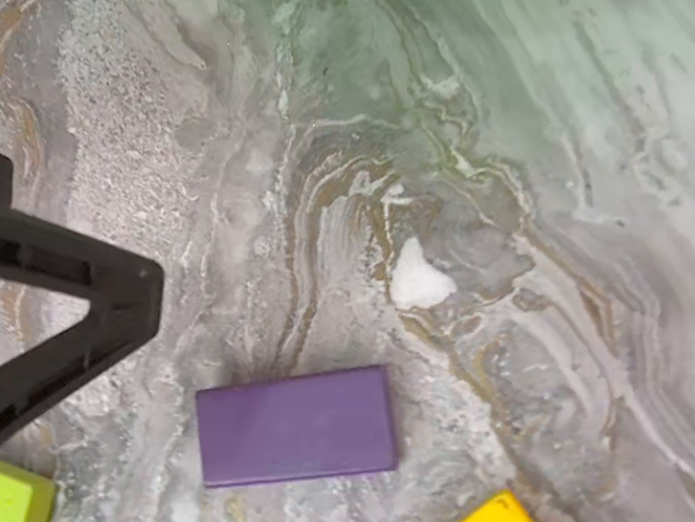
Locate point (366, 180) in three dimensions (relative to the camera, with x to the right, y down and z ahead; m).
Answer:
(0.004, -0.024, 0.239)

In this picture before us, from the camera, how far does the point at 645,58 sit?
0.23 m

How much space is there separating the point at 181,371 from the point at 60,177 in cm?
8.7

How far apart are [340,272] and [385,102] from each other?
2.16 inches

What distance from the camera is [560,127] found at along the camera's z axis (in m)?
0.23

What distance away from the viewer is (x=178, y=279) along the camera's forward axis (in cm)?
24.4

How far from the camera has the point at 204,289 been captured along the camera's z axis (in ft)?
0.80

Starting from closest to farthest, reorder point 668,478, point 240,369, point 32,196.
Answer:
point 668,478, point 240,369, point 32,196

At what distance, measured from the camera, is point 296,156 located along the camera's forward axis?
0.803ft

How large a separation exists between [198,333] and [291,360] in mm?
34

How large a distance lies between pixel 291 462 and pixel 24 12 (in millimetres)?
200

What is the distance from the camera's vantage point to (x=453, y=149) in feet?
0.77

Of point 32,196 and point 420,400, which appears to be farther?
point 32,196

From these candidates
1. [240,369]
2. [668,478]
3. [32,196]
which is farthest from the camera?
[32,196]

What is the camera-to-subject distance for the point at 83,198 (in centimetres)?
25.6

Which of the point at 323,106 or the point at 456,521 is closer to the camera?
the point at 456,521

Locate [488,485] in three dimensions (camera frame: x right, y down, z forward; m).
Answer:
(0.040, 0.063, 0.218)

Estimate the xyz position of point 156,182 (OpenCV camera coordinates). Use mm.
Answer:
(-71, -27, 252)

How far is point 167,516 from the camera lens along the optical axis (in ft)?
0.76

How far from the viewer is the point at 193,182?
0.818ft

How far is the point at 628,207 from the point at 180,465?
15.9 cm

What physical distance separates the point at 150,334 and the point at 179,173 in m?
0.12

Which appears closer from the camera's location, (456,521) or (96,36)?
(456,521)
